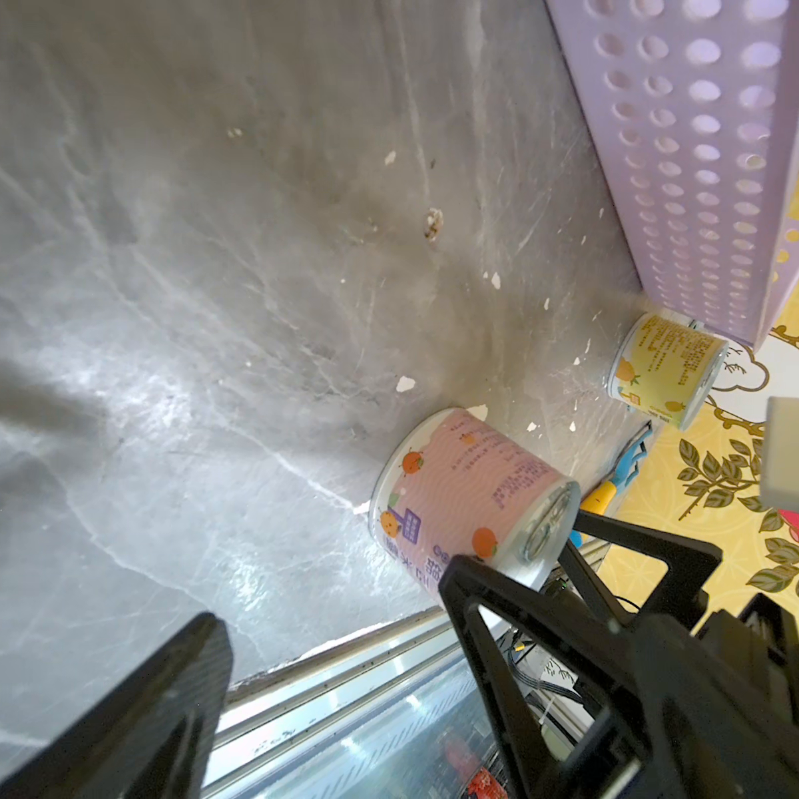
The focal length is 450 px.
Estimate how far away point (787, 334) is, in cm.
67.2
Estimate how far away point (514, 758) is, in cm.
13.4
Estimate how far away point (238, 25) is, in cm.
9.2
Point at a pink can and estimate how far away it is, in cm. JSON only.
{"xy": [469, 495], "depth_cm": 17.3}
